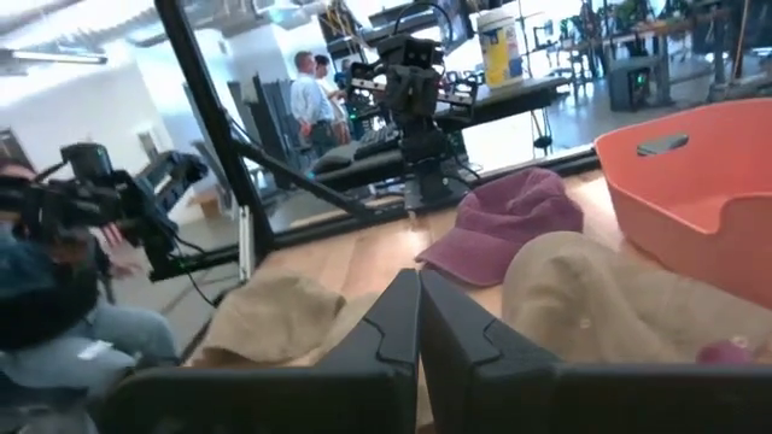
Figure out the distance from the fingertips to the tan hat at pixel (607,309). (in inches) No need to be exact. ~10 in
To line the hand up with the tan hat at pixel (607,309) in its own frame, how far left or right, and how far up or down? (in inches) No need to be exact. 6 in to the right; 4 in down
